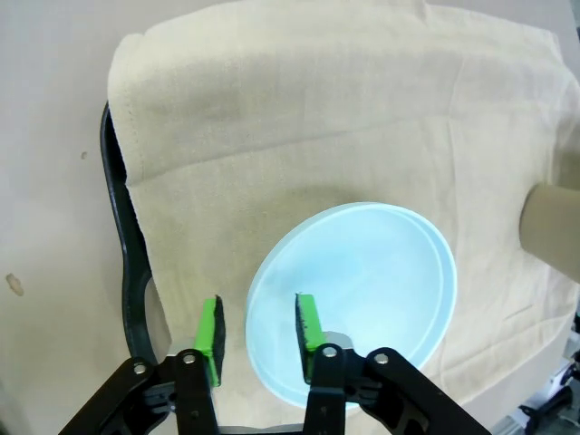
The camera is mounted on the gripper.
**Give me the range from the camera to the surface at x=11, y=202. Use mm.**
147 mm.

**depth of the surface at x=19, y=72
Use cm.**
13.2 cm.

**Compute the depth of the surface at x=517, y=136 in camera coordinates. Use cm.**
21.4 cm.

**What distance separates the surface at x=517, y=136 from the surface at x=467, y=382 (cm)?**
22.3 cm.

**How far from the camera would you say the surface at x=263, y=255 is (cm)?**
18.3 cm.

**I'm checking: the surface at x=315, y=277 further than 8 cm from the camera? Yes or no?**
Yes.

